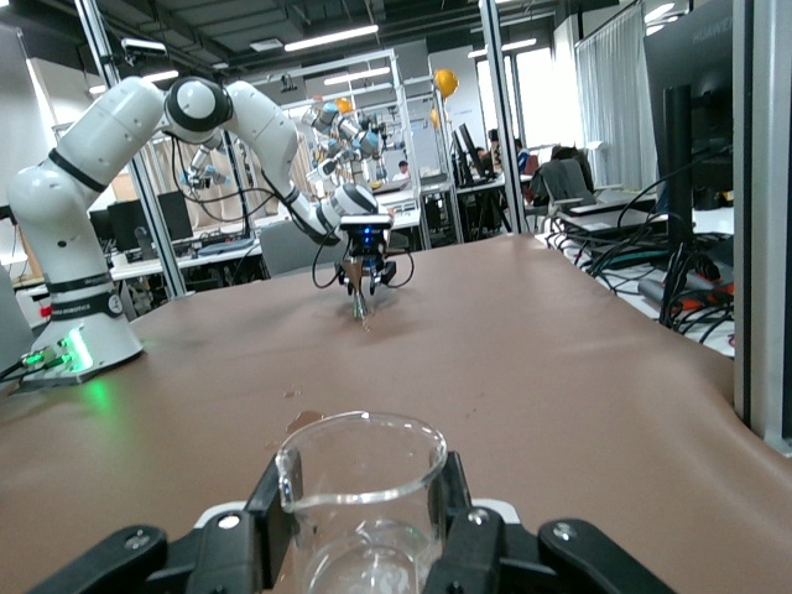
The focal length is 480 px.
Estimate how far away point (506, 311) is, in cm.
84.9
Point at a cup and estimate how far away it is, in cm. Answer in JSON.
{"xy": [355, 470], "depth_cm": 16.7}
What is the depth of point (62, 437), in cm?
68.9
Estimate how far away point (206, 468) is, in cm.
53.4
